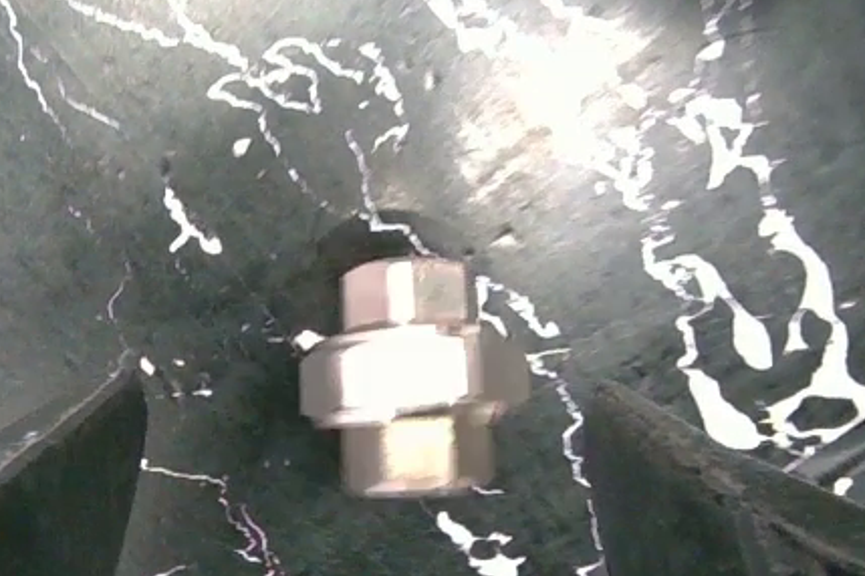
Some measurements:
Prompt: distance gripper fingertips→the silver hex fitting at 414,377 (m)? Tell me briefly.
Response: Around 0.021 meters, I'd say.

